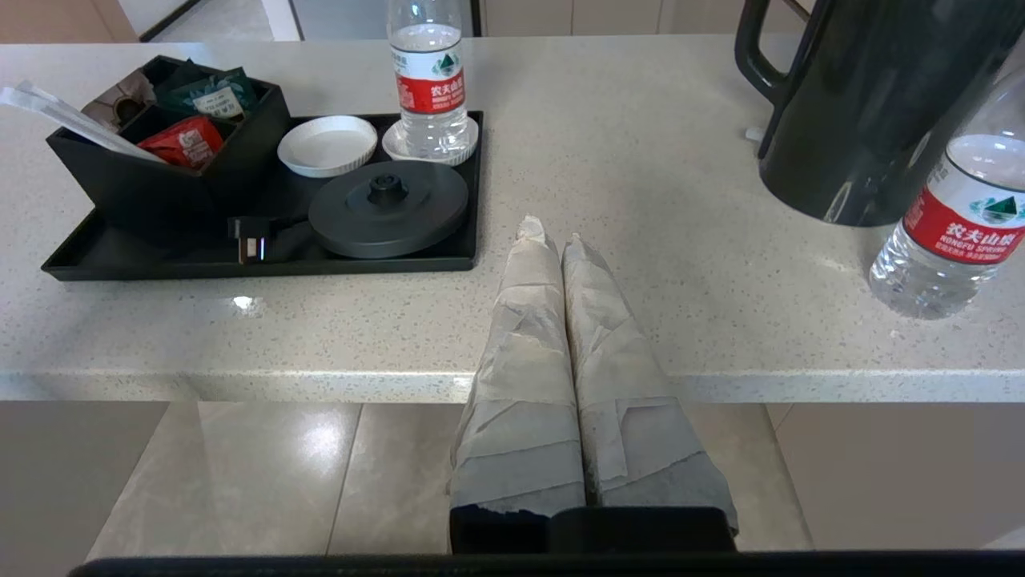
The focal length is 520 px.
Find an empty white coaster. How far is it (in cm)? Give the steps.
Pixel: (326, 144)
Edges: (277, 151), (377, 142)
Size in pixels = sqrt((377 - 277)^2 + (151 - 142)^2) = 100 px
Real size: about 9.6 cm
Distance from the camera = focal length * real size / size in pixels = 520 * 9.6 / 100 = 49.9 cm
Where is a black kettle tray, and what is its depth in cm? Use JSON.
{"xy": [95, 255], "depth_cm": 40.9}
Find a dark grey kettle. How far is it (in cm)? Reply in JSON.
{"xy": [864, 103], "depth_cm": 37.4}
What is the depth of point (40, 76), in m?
0.618
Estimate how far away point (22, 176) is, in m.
0.476
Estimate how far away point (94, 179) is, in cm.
42.1
